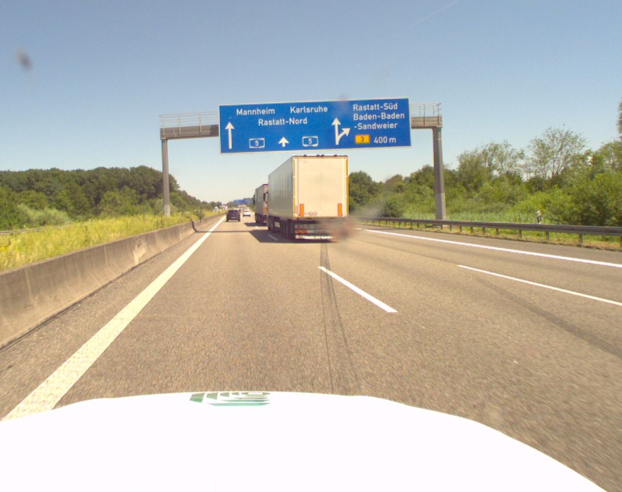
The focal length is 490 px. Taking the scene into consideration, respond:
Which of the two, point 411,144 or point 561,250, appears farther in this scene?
point 411,144

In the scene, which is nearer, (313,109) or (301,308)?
(301,308)

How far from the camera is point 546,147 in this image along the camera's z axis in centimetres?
5865

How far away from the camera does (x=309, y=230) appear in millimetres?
22050

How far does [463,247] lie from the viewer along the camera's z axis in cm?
2029

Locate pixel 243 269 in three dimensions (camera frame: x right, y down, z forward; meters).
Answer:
(-1.84, 0.59, 12.76)

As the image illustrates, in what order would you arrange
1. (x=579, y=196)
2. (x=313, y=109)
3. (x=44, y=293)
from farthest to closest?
(x=313, y=109)
(x=579, y=196)
(x=44, y=293)

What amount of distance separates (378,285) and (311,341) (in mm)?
4537

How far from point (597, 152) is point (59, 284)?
254 feet

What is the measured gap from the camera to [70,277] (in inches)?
311

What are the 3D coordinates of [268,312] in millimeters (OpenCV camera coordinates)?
(-681, 963, 7361)

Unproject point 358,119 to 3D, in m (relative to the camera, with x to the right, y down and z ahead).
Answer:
(3.04, -8.80, 35.11)

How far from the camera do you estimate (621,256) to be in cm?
1665

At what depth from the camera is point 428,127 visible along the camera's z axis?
122 feet

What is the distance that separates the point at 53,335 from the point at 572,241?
20902 millimetres

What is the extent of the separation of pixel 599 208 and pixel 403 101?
13.9 m

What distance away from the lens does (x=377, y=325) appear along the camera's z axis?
6779 millimetres

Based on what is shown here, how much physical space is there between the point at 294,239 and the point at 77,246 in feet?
51.2

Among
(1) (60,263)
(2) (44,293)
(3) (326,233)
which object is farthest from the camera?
(3) (326,233)

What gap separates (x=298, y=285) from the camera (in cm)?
1013

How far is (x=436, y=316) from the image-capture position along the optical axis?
24.3ft

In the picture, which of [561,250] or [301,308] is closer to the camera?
[301,308]

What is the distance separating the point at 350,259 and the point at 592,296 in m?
6.93
